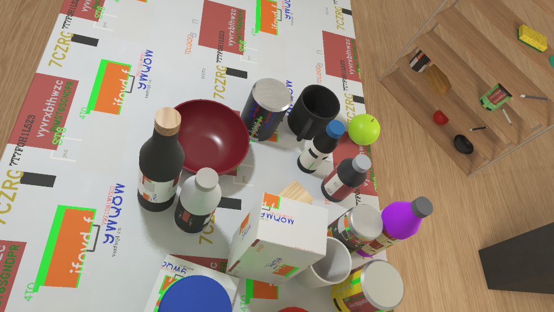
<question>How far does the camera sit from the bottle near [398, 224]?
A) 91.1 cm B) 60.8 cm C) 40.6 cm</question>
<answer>B</answer>
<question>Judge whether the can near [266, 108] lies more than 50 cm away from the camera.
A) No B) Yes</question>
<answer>B</answer>
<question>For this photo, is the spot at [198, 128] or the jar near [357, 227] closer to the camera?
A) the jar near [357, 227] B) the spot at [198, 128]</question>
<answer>A</answer>
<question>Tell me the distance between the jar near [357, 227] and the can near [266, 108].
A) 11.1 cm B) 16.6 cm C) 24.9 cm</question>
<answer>C</answer>
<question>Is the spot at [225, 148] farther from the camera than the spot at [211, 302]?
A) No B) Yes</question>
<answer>B</answer>
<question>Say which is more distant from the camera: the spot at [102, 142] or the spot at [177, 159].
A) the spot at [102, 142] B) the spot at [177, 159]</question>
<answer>A</answer>
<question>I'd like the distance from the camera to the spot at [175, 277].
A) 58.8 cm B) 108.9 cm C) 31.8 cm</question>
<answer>A</answer>
